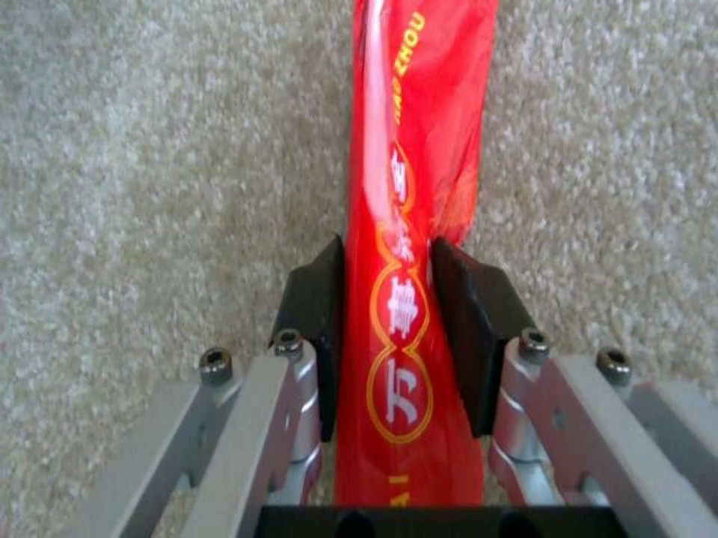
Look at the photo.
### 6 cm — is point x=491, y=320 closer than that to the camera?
nope

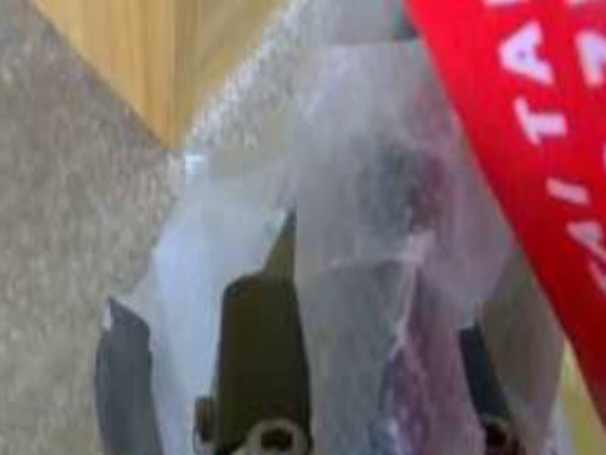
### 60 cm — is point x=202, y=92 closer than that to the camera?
yep

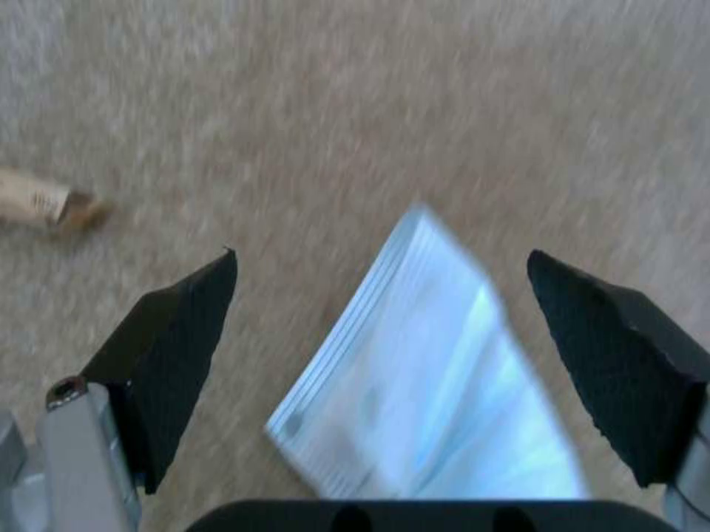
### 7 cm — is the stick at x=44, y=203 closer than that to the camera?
nope

